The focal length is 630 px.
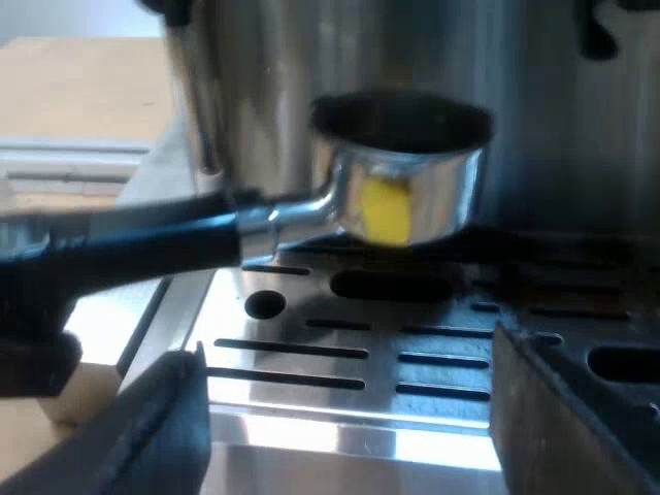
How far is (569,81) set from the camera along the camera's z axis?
0.27m

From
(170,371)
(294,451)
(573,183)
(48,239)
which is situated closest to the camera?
(170,371)

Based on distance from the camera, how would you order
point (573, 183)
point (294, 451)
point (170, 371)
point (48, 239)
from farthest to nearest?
1. point (573, 183)
2. point (294, 451)
3. point (48, 239)
4. point (170, 371)

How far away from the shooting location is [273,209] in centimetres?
20.9

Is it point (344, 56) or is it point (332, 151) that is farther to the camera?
point (344, 56)

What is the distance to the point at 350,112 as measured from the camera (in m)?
0.23

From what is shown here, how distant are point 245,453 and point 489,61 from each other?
188mm

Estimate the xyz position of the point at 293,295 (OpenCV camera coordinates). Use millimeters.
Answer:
(-21, 17, 294)

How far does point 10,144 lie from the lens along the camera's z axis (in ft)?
1.57

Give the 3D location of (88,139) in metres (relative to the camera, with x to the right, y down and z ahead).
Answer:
(-0.188, -0.089, 0.474)

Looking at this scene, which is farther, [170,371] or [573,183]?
[573,183]

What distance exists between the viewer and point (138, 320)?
293 mm

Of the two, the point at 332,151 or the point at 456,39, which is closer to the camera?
the point at 332,151

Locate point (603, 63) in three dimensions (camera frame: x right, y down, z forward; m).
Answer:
(0.108, -0.080, 0.259)

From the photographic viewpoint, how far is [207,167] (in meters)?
0.31

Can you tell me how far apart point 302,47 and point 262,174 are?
7.0cm

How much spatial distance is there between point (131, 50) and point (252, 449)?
54.4cm

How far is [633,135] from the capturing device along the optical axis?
0.28m

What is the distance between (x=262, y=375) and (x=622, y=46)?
0.20 meters

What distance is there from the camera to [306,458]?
0.790ft

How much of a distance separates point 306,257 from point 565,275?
0.406ft

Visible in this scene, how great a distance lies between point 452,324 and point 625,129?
0.371ft

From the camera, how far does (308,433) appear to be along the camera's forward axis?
0.24 m
